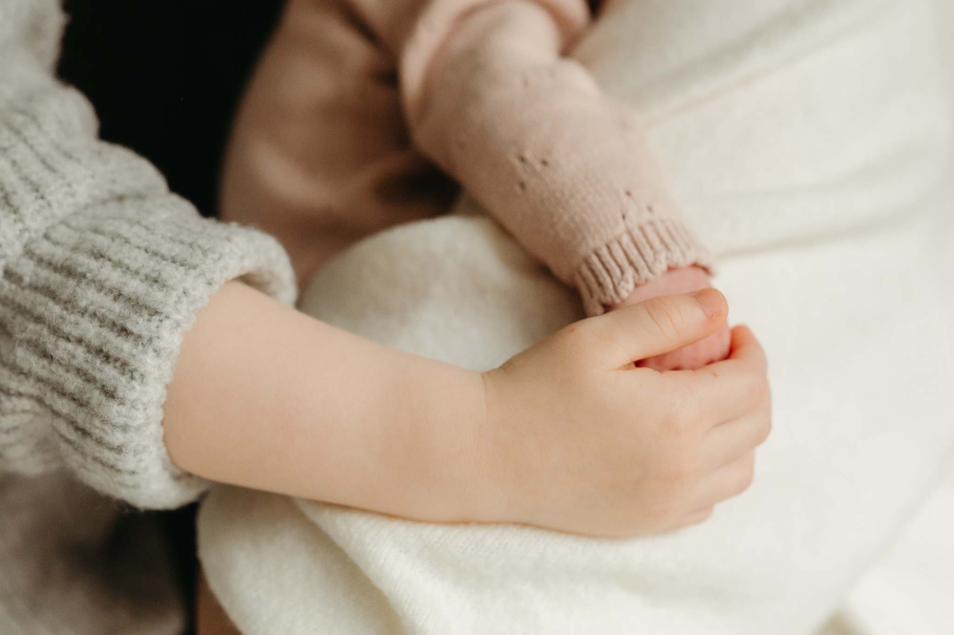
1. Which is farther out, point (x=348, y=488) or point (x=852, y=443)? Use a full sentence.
Of point (x=348, y=488) and point (x=852, y=443), the more distant from the viewpoint is point (x=852, y=443).
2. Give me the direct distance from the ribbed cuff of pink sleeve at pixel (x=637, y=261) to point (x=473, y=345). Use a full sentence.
Between the ribbed cuff of pink sleeve at pixel (x=637, y=261) and point (x=473, y=345), the distance is 5.8 centimeters.
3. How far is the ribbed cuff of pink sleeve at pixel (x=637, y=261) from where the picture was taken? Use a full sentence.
The camera sees the ribbed cuff of pink sleeve at pixel (x=637, y=261) at a depth of 25.2 centimeters.
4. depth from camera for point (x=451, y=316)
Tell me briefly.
The z-distance from the camera to point (x=451, y=316) is 27.4 centimeters.
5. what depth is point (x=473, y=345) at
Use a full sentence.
From where the picture was taken, point (x=473, y=345) is about 27.1 centimeters away.
